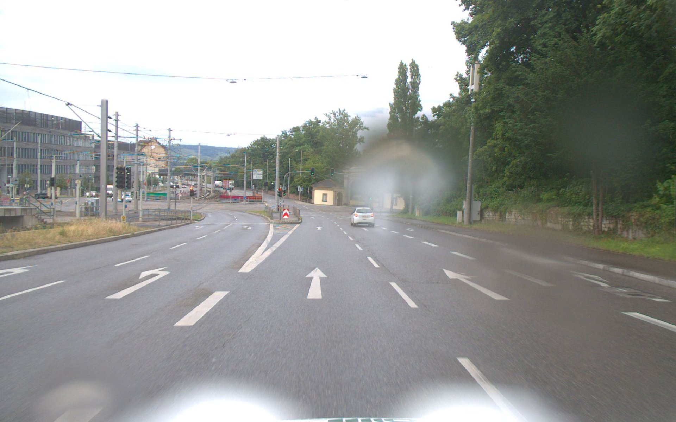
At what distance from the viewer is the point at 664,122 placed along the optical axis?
20.7 m

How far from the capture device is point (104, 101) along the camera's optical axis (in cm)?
3229

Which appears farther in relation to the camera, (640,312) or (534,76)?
(534,76)

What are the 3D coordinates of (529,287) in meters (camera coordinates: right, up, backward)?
(3.46, -1.42, -10.58)

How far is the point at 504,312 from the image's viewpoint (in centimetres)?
809

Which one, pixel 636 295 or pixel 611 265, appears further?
pixel 611 265

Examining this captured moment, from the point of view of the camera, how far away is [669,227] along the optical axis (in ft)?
65.9

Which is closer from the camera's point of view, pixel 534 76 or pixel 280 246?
pixel 280 246

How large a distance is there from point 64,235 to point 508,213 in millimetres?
27334

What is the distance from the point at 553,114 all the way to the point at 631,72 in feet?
18.4

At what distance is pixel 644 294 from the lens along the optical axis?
32.6 ft

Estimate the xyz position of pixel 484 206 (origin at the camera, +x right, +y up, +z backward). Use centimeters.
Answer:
(1076, 4, -4327)

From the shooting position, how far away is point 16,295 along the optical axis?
30.1 ft

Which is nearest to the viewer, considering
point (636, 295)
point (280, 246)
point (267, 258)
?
point (636, 295)

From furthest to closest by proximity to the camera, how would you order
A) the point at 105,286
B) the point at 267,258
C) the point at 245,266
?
1. the point at 267,258
2. the point at 245,266
3. the point at 105,286

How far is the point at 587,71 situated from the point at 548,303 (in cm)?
1828

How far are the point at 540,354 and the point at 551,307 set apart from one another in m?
2.78

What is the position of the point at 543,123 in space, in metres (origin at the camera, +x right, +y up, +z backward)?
(7.86, 3.13, -22.31)

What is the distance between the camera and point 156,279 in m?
11.3

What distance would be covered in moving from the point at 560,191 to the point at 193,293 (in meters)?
23.8

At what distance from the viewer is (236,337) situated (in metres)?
6.46

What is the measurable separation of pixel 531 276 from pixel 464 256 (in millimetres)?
4676

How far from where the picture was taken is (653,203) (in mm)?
20829
